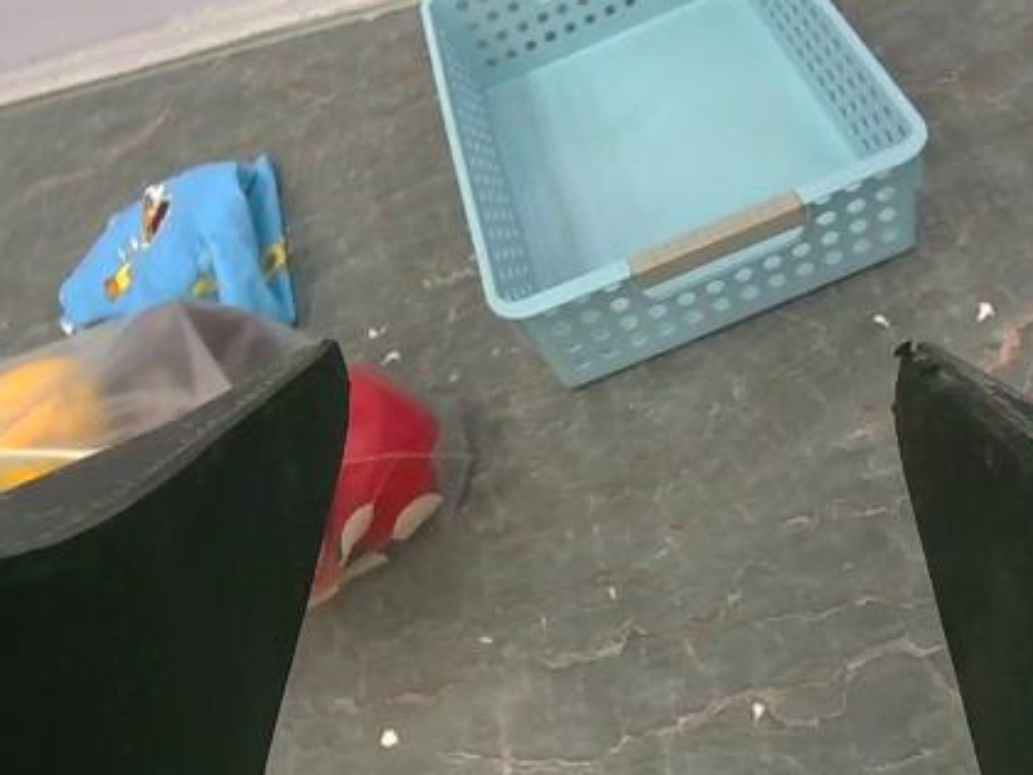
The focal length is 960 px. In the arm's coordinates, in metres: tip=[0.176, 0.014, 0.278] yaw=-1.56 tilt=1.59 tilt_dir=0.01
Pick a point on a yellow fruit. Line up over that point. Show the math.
Yellow fruit: at (43, 404)
Going straight down, the gripper lands at: (854, 755)
Error right in the picture: about -0.292 m
Error up in the picture: about 0.120 m
Picture right, in the arm's axes = (cos(yaw), sin(yaw)) = (cos(-1.56), sin(-1.56)) = (0.011, -1.000)
Picture up, in the arm's axes = (-sin(yaw), cos(yaw)) = (1.000, 0.011)
Move = error right * picture right + error up * picture up = -0.292 * (0.011, -1.000) + 0.120 * (1.000, 0.011) = (0.117, 0.293) m
New position = tip + move = (0.176, 0.014) + (0.117, 0.293) = (0.293, 0.307) m
Length of the move = sqrt(0.117^2 + 0.293^2) = 0.315 m
Lined up to begin with (within 0.02 m)? 0.315 >= 0.02, so no
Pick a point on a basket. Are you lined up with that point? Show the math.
Basket: at (687, 146)
Going straight down, the gripper lands at: (854, 755)
Error right in the picture: about -0.048 m
Error up in the picture: about 0.335 m
Picture right, in the arm's axes = (cos(yaw), sin(yaw)) = (cos(-1.56), sin(-1.56)) = (0.011, -1.000)
Picture up, in the arm's axes = (-sin(yaw), cos(yaw)) = (1.000, 0.011)
Move = error right * picture right + error up * picture up = -0.048 * (0.011, -1.000) + 0.335 * (1.000, 0.011) = (0.334, 0.052) m
New position = tip + move = (0.176, 0.014) + (0.334, 0.052) = (0.510, 0.066) m
Length of the move = sqrt(0.334^2 + 0.052^2) = 0.338 m
Lined up (within 0.02 m)? 0.338 >= 0.02, so no
